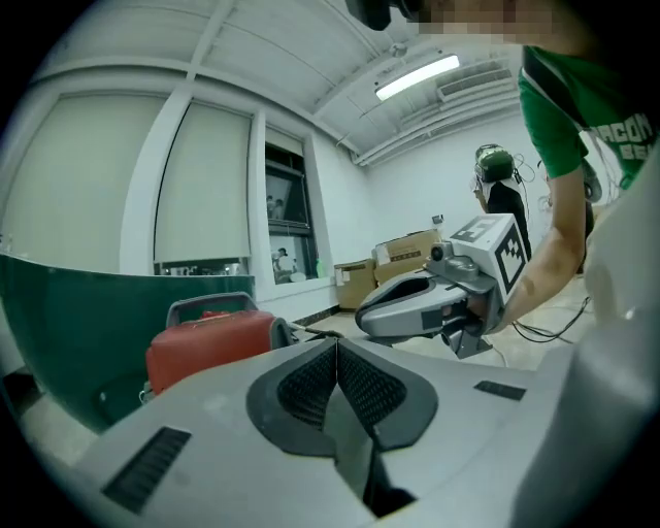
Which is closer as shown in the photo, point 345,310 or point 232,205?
point 232,205

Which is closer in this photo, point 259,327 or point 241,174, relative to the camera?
point 259,327

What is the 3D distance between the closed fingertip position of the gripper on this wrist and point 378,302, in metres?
0.075

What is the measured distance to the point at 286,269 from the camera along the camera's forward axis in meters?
1.751

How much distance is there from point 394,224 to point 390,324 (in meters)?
2.869

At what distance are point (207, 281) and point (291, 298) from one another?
92.6cm

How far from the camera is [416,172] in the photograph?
92.38 inches

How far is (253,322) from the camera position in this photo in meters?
0.157

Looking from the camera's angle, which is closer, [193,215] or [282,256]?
[193,215]

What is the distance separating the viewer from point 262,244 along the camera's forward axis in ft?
4.099

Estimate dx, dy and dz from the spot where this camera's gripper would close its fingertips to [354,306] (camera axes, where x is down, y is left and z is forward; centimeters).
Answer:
(40.7, -22.0, 146.2)

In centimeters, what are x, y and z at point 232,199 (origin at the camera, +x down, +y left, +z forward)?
(-57.8, 91.4, 123.7)

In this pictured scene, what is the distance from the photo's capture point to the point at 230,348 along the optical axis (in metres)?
0.131

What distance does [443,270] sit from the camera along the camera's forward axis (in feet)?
0.519

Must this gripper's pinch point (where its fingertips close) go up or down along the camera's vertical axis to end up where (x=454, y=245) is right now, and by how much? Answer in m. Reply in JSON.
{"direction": "up", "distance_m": 0.073}

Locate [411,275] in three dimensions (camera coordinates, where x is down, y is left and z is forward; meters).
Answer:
(0.017, -0.102, 0.187)

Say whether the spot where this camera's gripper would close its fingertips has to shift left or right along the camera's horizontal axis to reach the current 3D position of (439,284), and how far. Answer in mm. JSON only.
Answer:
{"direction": "right", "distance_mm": 108}

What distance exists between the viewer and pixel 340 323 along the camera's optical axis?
4.454ft

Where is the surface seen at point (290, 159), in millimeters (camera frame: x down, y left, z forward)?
(-1546, 627, 2052)

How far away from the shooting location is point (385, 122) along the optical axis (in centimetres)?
208.1

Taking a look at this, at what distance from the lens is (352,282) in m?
1.550

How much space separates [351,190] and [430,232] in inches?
67.65

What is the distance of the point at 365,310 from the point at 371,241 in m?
2.535

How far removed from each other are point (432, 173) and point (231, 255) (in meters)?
3.084

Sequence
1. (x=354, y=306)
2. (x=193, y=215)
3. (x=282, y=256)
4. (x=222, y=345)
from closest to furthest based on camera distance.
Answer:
(x=222, y=345)
(x=193, y=215)
(x=354, y=306)
(x=282, y=256)

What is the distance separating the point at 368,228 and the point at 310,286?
157.4cm

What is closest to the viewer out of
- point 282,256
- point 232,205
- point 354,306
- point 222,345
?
point 222,345
